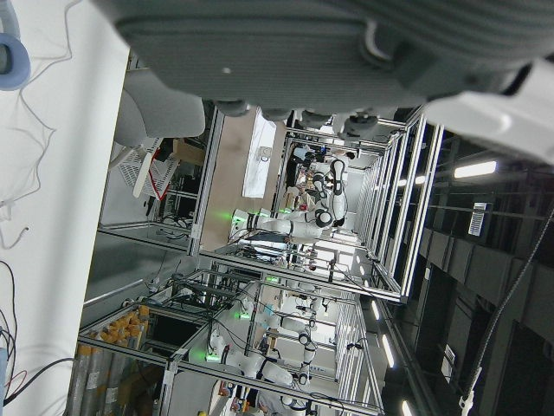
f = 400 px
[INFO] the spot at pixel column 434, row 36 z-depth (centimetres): 8
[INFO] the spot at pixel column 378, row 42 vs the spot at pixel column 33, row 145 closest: spot at pixel column 378, row 42
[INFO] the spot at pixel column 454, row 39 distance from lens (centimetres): 8
